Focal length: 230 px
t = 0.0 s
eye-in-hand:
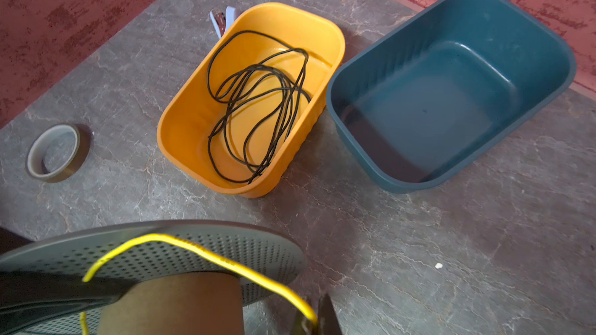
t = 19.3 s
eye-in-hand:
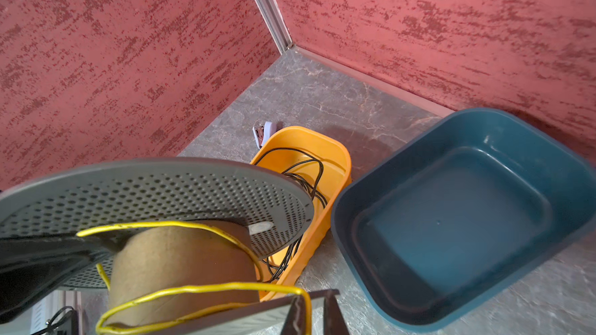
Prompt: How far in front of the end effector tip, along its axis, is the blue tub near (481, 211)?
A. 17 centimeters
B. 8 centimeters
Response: A

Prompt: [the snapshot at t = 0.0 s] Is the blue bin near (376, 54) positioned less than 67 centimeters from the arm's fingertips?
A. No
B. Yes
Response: B

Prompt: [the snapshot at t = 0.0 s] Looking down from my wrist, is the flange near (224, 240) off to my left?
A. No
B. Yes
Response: B

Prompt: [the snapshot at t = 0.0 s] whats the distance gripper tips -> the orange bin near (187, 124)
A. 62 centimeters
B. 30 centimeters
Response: B

